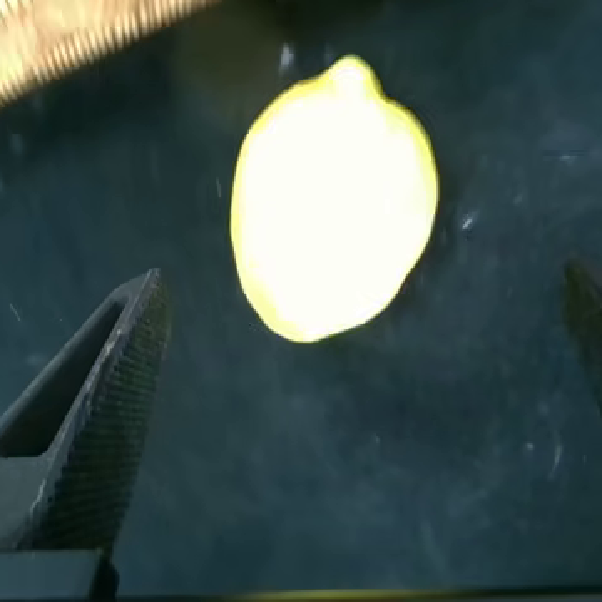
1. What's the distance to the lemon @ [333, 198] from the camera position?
Roughly 15.3 cm.
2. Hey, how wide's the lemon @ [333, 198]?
Just about 7.3 cm.
